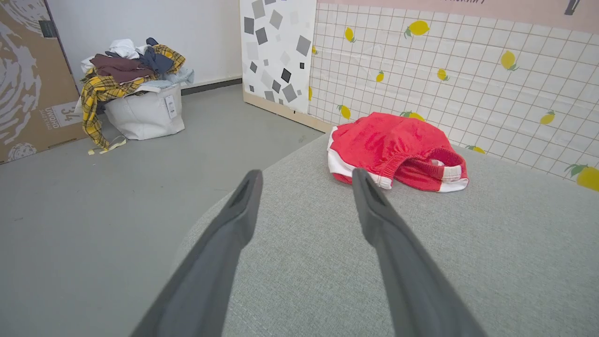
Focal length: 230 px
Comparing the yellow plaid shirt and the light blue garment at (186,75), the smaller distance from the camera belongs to the yellow plaid shirt.
